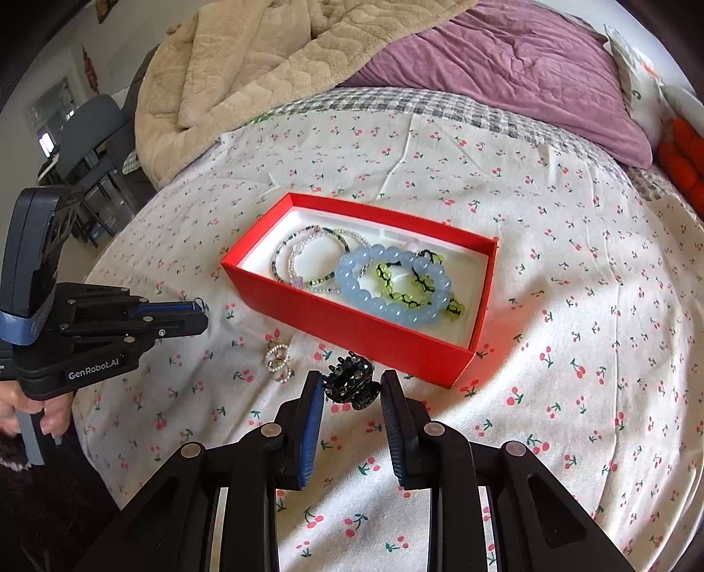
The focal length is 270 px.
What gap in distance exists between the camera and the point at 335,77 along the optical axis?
0.44 m

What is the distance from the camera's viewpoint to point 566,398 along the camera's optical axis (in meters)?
0.15

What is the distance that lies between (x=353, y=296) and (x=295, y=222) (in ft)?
0.33

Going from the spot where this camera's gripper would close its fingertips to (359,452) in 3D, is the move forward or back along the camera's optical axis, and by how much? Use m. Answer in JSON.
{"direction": "forward", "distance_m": 0.027}

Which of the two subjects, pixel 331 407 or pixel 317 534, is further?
pixel 331 407

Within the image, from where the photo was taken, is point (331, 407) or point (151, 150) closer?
point (331, 407)

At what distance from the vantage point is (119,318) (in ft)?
0.47

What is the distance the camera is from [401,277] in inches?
7.17

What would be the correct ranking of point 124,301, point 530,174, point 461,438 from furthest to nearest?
point 530,174, point 124,301, point 461,438

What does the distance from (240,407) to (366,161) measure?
318mm

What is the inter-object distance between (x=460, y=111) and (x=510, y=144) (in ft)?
0.39

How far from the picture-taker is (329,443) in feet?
0.54

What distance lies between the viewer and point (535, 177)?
27.6 centimetres

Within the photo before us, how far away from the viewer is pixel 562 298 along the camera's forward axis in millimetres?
176

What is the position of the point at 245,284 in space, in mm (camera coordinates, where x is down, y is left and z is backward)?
(-19, 78, -187)

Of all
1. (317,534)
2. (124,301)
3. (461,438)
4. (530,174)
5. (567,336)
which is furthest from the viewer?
(530,174)

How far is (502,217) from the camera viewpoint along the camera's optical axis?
0.24m

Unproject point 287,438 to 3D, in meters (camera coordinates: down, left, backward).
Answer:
(0.039, 0.020, -0.074)

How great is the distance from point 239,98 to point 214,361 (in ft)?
2.05

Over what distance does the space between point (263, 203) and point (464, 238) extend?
9.22 inches

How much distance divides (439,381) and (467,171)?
284 millimetres

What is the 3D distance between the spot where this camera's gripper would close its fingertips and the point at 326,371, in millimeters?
69

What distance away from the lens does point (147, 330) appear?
0.13m

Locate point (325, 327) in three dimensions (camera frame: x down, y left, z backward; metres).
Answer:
(0.012, 0.018, -0.180)

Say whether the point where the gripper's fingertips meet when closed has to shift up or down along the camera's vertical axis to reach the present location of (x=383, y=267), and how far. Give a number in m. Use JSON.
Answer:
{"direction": "up", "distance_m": 0.065}

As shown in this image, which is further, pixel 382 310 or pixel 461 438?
pixel 382 310

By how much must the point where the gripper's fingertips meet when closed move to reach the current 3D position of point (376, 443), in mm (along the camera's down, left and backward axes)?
(48, -14, -28)
